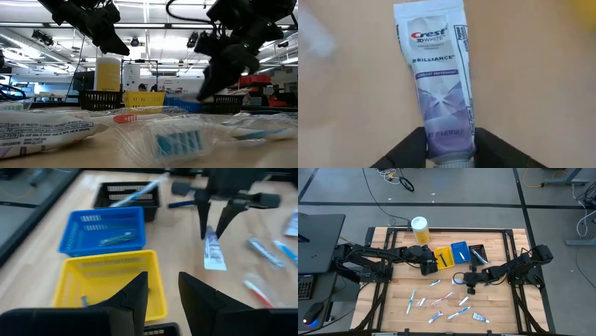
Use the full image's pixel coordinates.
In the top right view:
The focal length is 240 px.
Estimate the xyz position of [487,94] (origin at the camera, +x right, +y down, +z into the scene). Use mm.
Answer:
(26, 7, 157)

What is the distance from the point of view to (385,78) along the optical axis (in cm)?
15.6

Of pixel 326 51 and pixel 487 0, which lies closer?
pixel 326 51

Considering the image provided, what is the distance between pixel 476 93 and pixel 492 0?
78 millimetres

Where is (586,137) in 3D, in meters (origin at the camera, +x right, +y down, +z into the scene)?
(0.087, 0.034, 0.151)

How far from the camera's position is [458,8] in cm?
12.0

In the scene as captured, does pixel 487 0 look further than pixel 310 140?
Yes

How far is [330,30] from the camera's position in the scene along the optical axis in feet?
0.547

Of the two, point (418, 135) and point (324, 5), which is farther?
point (324, 5)

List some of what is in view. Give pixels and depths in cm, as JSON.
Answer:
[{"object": "small white Crest toothpaste tube", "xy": [435, 73], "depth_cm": 10.5}]

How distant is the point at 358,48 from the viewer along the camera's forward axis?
163mm

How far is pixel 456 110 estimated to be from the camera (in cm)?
9.7

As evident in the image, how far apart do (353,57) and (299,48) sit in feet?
0.129

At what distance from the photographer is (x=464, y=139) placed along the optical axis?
0.092 meters

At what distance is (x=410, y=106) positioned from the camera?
0.492 ft

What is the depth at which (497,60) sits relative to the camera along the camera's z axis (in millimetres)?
167

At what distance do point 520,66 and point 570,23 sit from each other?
0.182 feet
